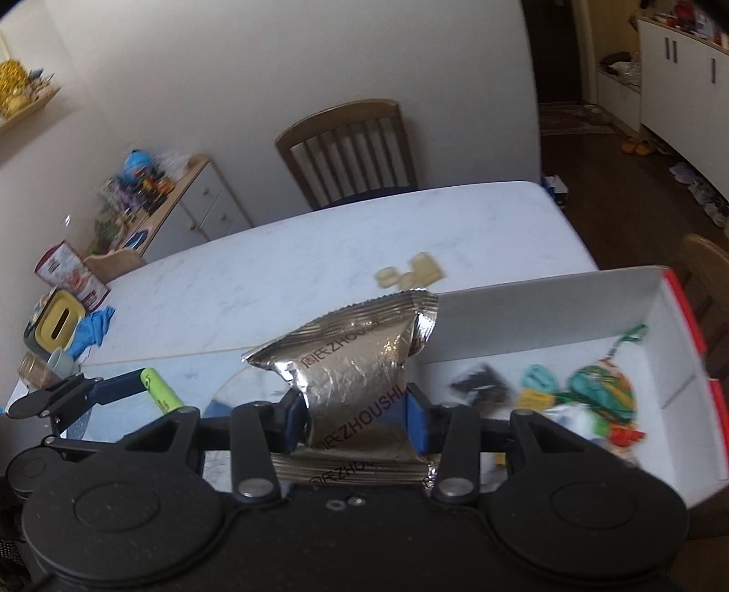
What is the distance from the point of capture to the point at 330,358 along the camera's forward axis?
0.13 metres

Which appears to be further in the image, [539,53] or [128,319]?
[539,53]

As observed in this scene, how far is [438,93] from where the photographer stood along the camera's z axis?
98.2 cm

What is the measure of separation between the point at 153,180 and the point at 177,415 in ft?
4.32

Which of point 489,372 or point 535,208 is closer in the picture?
point 489,372

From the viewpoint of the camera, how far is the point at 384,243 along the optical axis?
52.3 cm

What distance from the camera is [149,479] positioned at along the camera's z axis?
0.167 ft

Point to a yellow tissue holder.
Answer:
(57, 324)

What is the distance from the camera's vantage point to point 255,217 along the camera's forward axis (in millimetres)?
1432

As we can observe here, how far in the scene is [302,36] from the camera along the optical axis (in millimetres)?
827

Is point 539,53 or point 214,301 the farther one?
point 539,53

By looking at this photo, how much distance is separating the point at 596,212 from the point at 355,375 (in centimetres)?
180.4

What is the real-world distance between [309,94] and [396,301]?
115.6cm

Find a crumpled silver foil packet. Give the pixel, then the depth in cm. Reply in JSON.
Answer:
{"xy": [351, 360], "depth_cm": 12.7}

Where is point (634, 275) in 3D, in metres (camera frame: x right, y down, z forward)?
(0.255, -0.032, 0.235)

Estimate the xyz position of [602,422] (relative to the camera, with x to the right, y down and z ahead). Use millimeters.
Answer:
(196, 90, 210)

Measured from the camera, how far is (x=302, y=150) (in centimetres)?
111.9

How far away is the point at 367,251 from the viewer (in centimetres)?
52.3

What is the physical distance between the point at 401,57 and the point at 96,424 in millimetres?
1308
